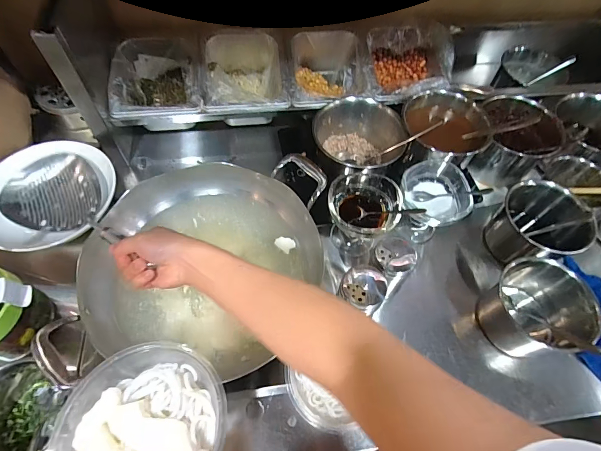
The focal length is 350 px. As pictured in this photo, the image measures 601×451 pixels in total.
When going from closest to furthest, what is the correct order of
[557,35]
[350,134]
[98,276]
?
[98,276]
[350,134]
[557,35]

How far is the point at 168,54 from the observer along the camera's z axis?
28.19 inches

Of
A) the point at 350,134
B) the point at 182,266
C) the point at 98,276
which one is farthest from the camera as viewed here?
the point at 350,134

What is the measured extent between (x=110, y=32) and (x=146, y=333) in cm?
57.0

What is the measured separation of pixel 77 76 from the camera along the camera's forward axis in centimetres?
55.0

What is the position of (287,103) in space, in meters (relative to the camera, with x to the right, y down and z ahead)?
(-0.024, -0.227, 0.662)

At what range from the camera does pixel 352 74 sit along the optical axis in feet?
2.402

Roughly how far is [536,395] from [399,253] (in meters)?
0.288

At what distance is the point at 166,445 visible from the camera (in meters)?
0.319

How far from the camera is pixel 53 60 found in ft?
1.686

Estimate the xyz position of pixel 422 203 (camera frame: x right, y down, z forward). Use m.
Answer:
(0.214, -0.039, 0.621)

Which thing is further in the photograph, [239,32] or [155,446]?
[239,32]

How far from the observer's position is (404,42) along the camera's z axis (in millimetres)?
722

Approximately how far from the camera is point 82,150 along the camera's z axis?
2.076 feet

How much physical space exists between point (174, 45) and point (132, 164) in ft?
0.837

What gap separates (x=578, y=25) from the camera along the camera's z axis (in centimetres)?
102.6

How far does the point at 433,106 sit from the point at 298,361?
52.6 centimetres

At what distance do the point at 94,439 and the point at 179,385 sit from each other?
79 mm

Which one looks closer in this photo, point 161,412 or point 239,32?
point 161,412

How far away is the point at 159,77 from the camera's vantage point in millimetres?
747

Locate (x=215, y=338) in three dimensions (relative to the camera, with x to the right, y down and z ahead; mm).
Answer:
(-129, 172, 540)

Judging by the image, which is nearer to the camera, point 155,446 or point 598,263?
point 155,446

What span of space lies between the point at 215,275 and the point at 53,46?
0.422 metres
